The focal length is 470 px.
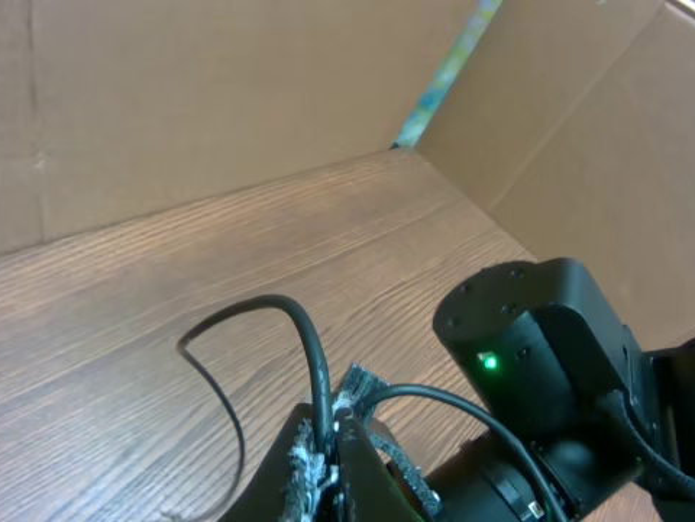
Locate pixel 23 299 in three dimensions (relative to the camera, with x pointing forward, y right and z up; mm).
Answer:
(468, -333, -39)

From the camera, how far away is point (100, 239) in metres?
0.553

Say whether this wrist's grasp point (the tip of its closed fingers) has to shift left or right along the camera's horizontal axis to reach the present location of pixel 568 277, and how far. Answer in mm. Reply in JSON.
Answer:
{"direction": "right", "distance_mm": 99}

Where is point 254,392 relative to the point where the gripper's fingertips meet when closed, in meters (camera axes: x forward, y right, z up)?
(0.409, -0.097, -0.108)

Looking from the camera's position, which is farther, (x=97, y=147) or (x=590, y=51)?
(x=590, y=51)

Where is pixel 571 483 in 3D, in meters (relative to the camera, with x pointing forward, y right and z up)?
(0.222, 0.104, -0.104)

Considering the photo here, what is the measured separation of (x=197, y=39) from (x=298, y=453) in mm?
504

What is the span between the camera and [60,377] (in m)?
0.433

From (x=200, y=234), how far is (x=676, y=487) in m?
0.559

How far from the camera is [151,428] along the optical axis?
437 mm

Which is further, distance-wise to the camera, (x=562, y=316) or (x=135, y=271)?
(x=135, y=271)

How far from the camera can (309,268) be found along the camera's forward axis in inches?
26.05

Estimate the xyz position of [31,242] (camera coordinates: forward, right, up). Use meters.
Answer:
(0.507, -0.353, 0.020)

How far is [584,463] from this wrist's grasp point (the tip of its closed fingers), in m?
0.182

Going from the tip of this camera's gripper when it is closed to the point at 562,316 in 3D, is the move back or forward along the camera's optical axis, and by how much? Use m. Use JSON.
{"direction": "forward", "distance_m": 0.102}

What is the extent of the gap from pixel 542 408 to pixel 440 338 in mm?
54

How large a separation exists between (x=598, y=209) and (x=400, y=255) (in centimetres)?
37.1

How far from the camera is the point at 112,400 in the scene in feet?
1.438

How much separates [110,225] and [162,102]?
17.4 centimetres

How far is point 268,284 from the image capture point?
0.613 m

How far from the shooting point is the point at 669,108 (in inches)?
28.51

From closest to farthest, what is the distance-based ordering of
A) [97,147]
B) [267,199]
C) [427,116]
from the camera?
[97,147] < [267,199] < [427,116]

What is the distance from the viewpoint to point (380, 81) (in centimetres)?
77.7

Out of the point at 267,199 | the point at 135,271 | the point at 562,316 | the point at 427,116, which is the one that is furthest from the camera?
the point at 427,116

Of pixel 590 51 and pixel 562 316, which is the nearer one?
pixel 562 316

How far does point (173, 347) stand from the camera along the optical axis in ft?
1.644

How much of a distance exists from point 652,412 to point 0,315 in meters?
0.533
